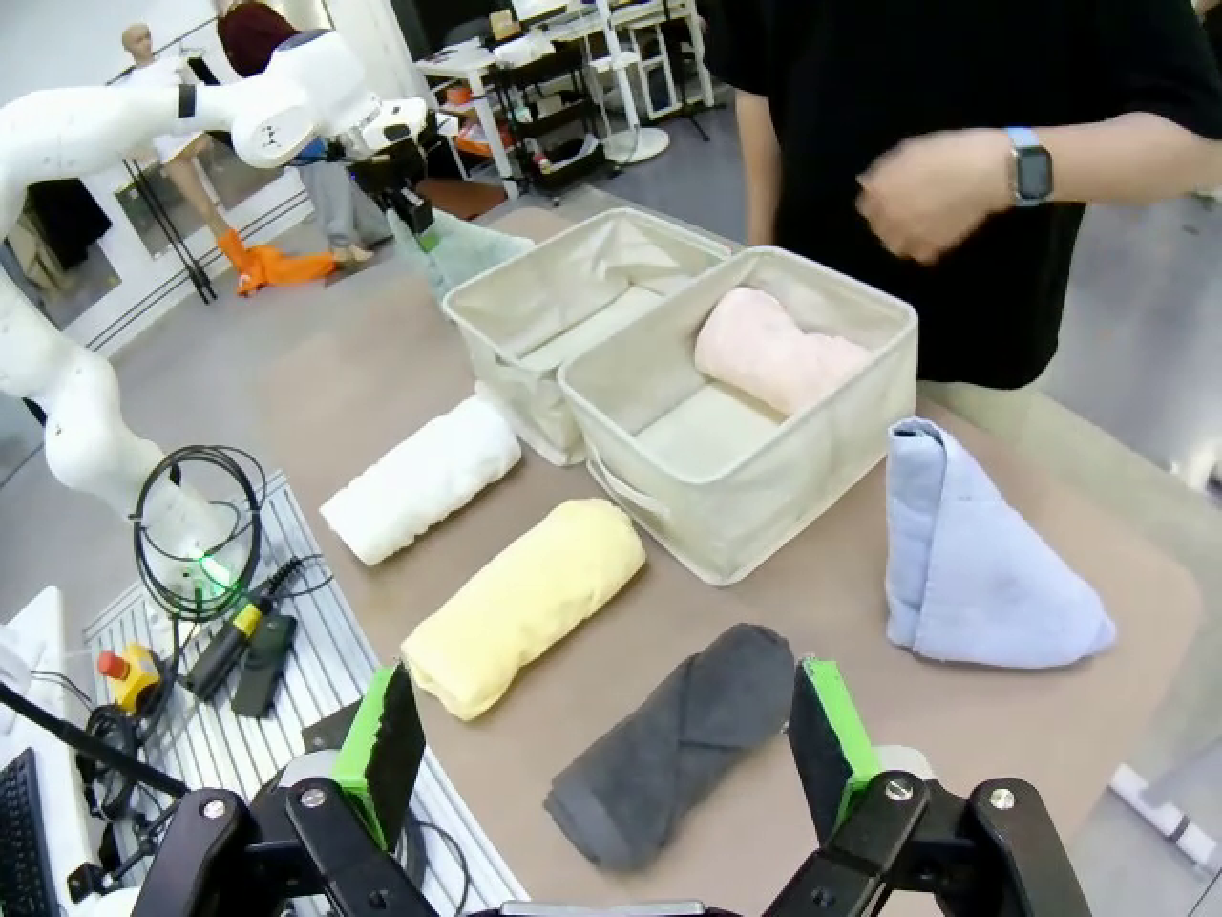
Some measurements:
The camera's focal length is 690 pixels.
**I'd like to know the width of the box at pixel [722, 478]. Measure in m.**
0.319 meters.

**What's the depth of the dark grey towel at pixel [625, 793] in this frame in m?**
0.431 meters.

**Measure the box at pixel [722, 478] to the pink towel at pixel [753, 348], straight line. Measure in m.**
0.225 meters.

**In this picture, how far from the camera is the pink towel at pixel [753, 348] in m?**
0.678 meters.

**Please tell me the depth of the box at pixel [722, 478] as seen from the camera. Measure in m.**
0.503 meters.

